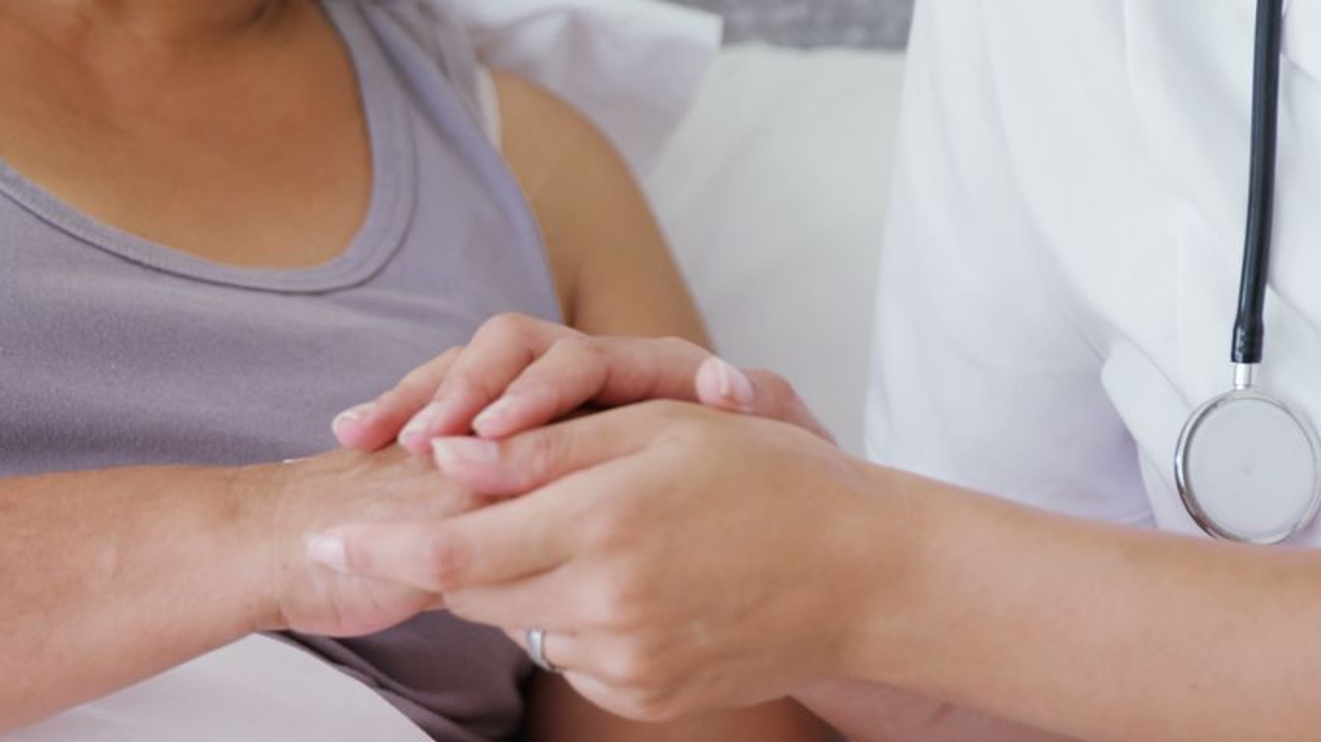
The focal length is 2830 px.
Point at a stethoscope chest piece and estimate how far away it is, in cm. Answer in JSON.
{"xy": [1250, 468], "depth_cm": 79.7}
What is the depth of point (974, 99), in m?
0.91
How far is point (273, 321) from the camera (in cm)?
94.5
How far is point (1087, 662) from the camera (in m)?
0.74
